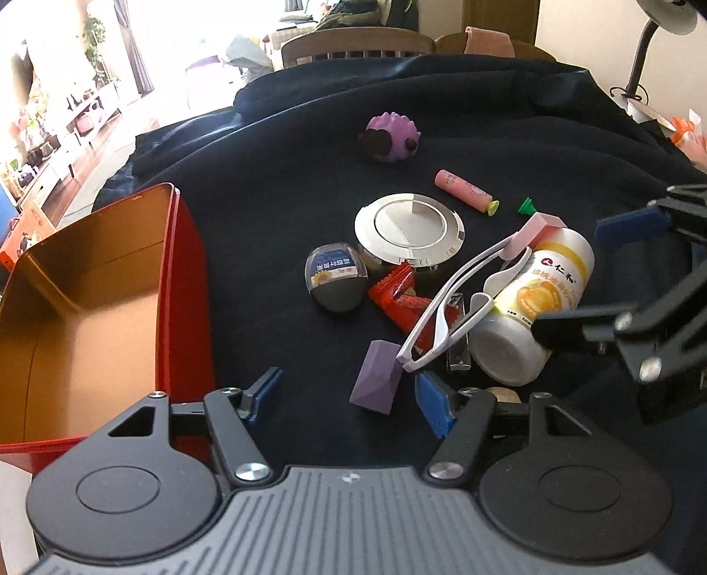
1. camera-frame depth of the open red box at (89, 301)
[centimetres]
about 23.0 cm
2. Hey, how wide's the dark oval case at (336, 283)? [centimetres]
about 3.9 cm
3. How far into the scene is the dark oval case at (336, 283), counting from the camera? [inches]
about 8.1 in
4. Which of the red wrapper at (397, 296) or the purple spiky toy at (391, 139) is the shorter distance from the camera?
the red wrapper
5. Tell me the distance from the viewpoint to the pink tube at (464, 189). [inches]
about 10.3 in
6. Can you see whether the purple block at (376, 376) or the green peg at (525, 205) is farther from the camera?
the green peg
